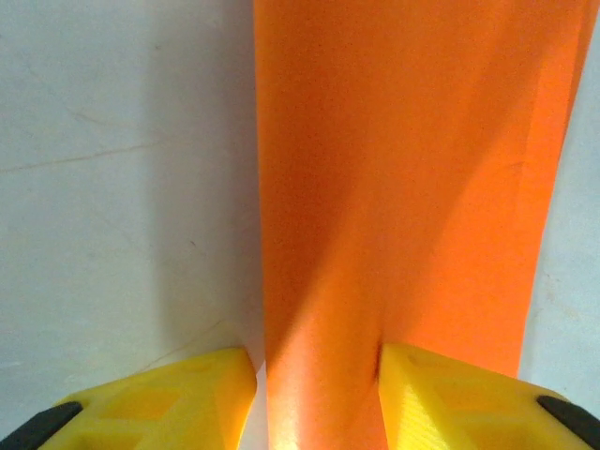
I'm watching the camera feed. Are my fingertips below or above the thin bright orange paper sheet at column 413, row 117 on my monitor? Below
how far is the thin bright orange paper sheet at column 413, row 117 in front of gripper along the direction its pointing 10 millimeters
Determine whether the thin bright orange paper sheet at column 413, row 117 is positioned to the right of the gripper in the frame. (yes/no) Yes
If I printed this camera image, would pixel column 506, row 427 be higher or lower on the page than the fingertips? Lower
